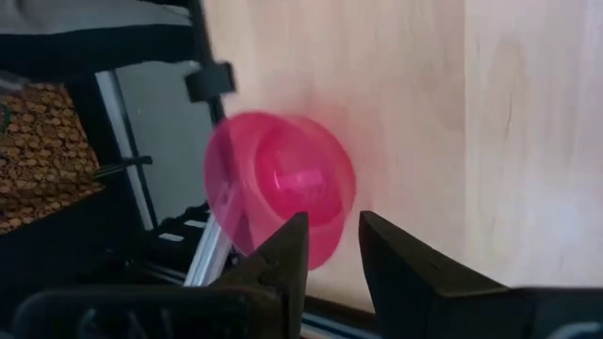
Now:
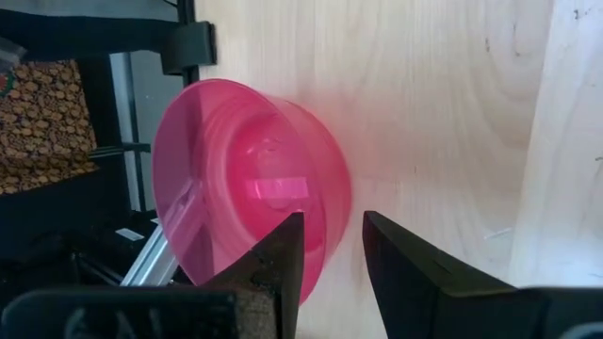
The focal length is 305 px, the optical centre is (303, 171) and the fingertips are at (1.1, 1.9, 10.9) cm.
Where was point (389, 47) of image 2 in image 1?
[366, 59]
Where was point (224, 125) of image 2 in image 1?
[249, 141]
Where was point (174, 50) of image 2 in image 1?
[200, 85]
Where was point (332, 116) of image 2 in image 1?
[332, 121]
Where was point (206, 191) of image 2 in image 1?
[242, 190]
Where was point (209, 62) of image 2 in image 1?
[230, 91]
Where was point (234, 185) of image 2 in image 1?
[263, 183]
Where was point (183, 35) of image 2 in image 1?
[206, 73]
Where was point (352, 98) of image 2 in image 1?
[346, 105]
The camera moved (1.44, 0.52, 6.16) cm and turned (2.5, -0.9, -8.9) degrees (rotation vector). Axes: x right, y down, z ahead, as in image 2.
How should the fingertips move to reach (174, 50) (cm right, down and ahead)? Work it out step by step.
In image 1: (200, 85)
Lens distortion: small
With the camera's turn undone = (200, 85) rotated by (-2.5, 0.9, 8.9) degrees = (220, 85)
Parallax in x = 220 - 174 = 46 px
Pixels from centre = 220 - 303 = -83 px
Depth = (focal length * move right - pixels from centre * move ahead) / parallax = (305 * 1.44 - (-83) * 6.16) / 46 = (439.2 - (-511.28)) / 46 = 950.48 / 46 = 20.7 cm
Right of the camera = (x - centre x) * depth / focal length = (174 - 303) * 20.7 / 305 = -8.8 cm
Down from the camera = (y - centre y) * depth / focal length = (50 - 171) * 20.7 / 305 = -8.2 cm
Offset = (right, down, depth) - fingertips = (-8.8, -8.2, 20.7) - (1.1, 1.9, 10.9) = (-9.9, -10.1, 9.8) cm
If I closed now, would that point be between the fingertips? no
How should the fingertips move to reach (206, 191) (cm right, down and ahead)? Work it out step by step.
In image 1: (242, 190)
Lens distortion: small
With the camera's turn undone = (242, 190) rotated by (-2.5, 0.9, 8.9) degrees = (244, 194)
Parallax in x = 244 - 206 = 38 px
Pixels from centre = 244 - 303 = -59 px
Depth = (focal length * move right - pixels from centre * move ahead) / parallax = (305 * 1.44 - (-59) * 6.16) / 38 = (439.2 - (-363.44)) / 38 = 802.64 / 38 = 21.1 cm
Right of the camera = (x - centre x) * depth / focal length = (206 - 303) * 21.1 / 305 = -6.7 cm
Down from the camera = (y - centre y) * depth / focal length = (191 - 171) * 21.1 / 305 = 1.4 cm
Offset = (right, down, depth) - fingertips = (-6.7, 1.4, 21.1) - (1.1, 1.9, 10.9) = (-7.8, -0.5, 10.2) cm
If I closed now, would that point be between the fingertips? no
